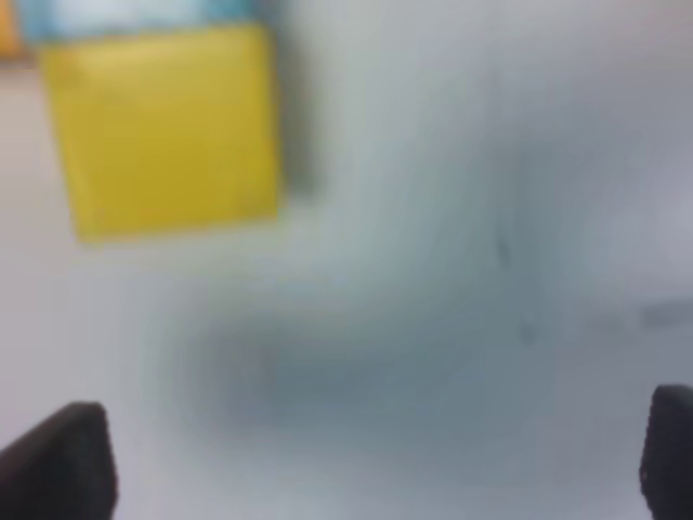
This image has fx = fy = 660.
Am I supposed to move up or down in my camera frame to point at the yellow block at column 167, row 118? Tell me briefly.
Up, as the camera sees it.
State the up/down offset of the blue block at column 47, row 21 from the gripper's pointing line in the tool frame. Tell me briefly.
About 6.8 centimetres up.
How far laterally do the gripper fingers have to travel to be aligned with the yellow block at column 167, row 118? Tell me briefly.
Just about 3.6 centimetres left.
